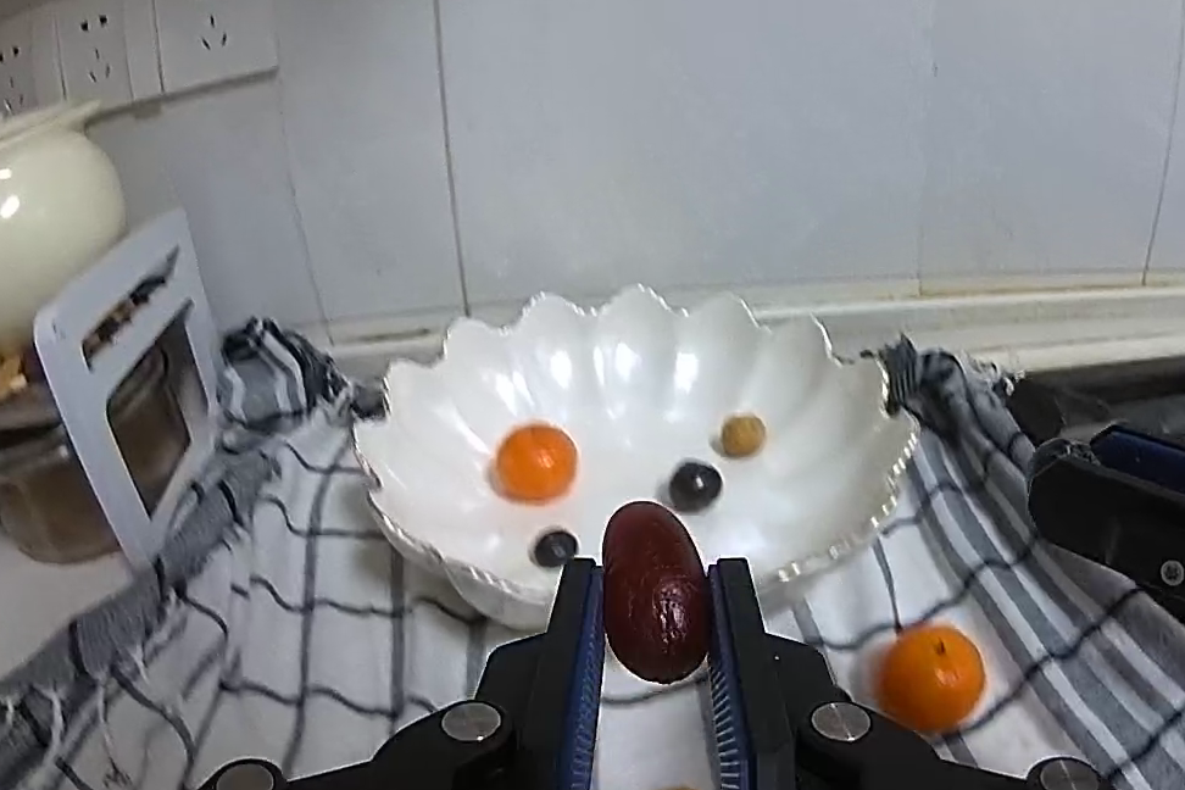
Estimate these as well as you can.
The real width of the small orange fruit is roughly 1.9 inches.
The estimated distance from the white stand at pixel [133, 402] to the checked cloth at pixel [273, 658] is 7.1 inches.
Of the red date and the white bowl, the camera is closer to the red date.
Between the checked cloth and the small orange fruit, the more distant from the lens is the small orange fruit.
